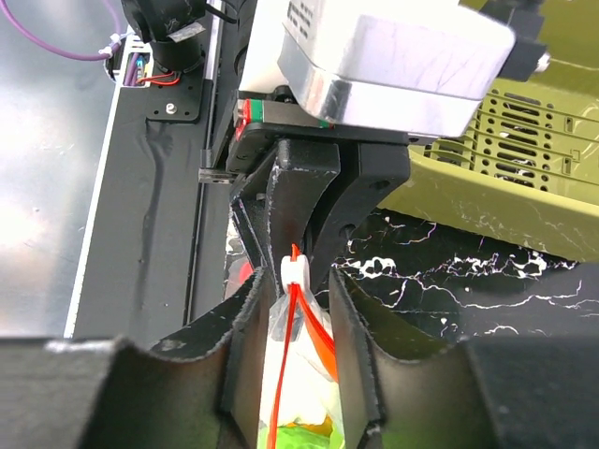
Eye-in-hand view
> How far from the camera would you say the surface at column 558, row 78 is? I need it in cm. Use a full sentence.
The surface at column 558, row 78 lies at roughly 48.3 cm from the camera.
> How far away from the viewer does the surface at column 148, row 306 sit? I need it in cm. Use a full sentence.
The surface at column 148, row 306 sits 41.2 cm from the camera.
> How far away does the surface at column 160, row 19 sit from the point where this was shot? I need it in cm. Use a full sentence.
From the viewpoint of this photo, the surface at column 160, row 19 is 38.9 cm away.
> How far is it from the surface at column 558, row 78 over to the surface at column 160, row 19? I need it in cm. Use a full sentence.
Between the surface at column 558, row 78 and the surface at column 160, row 19, the distance is 50.3 cm.
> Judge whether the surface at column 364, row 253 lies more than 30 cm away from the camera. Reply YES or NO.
YES
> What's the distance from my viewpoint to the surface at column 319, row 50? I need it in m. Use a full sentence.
The surface at column 319, row 50 is at a depth of 0.073 m.
